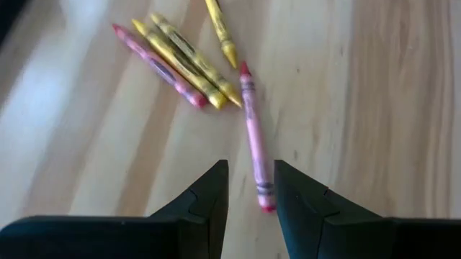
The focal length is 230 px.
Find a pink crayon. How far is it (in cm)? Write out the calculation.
Pixel: (263, 178)
Endpoints: (242, 62), (269, 211)
Span in pixels = √((269 - 242)² + (211 - 62)²) = 151 px
Real span ≈ 9.4 cm
Distance = focal length × real span / span in pixels = 230 × 9.4 / 151 = 14.3 cm
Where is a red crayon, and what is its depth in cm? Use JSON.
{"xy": [167, 72], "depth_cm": 15.5}
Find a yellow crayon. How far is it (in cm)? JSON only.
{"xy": [194, 56], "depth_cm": 15.6}
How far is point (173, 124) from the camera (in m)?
0.147
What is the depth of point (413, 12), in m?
0.162
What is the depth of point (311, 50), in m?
0.157
